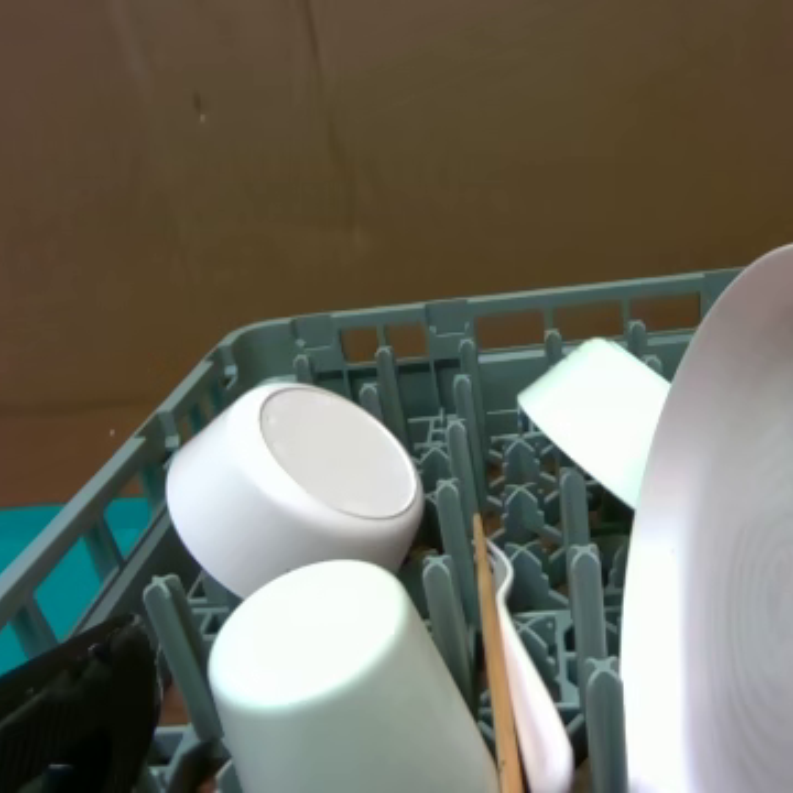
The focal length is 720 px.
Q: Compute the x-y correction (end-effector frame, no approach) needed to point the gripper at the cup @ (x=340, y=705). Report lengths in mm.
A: 37 millimetres left and 70 millimetres down
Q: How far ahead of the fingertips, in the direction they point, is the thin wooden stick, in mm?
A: 94 millimetres
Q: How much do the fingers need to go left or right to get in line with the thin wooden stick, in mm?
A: 4 millimetres right
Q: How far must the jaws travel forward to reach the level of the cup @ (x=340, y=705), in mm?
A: 54 millimetres
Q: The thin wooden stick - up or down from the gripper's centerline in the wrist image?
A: down
